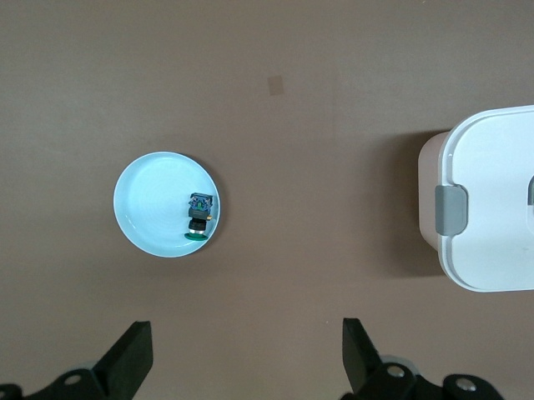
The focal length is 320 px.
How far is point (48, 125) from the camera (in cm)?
55.2
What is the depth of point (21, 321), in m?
0.618
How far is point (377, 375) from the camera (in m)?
0.103
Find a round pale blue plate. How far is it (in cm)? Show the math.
Position in the image: (154, 187)
Endpoints: (113, 204), (219, 204)
Size in the image = 219 - 113 = 106 px
Physical size ≈ 18.3 cm
Depth = focal length · physical size / size in the image = 320 · 18.3 / 106 = 55.2 cm
